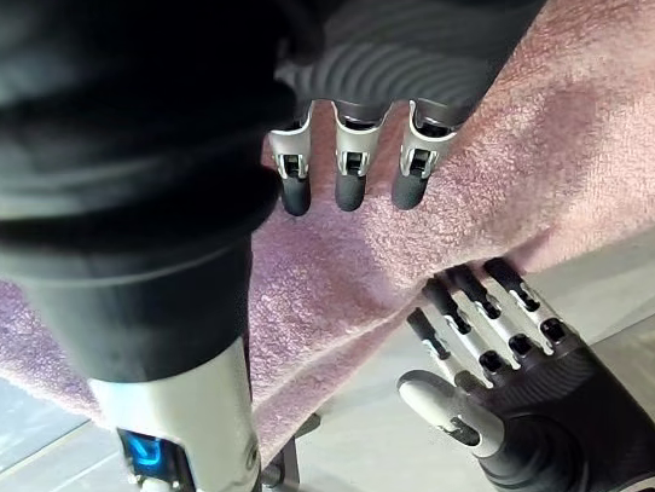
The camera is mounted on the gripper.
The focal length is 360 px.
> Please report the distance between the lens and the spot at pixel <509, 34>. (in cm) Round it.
Estimated at 7 cm.
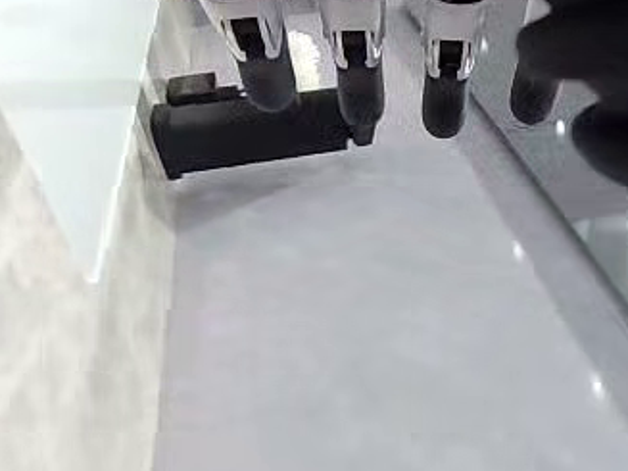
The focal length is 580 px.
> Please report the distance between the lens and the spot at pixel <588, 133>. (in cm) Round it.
Estimated at 6 cm.
